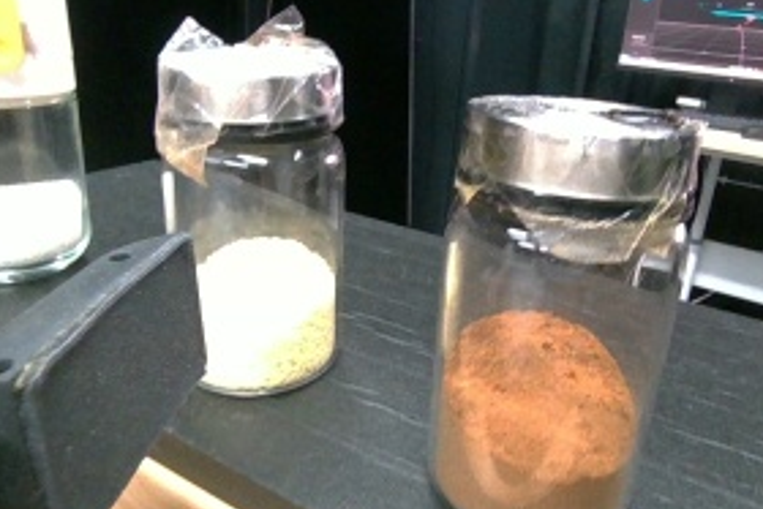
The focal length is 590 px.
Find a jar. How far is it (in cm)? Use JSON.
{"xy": [576, 164], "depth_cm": 11.6}
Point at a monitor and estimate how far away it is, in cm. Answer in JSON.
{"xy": [756, 9], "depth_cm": 151.5}
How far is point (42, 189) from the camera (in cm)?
24.9
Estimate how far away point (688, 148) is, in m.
0.122
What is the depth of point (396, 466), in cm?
17.3
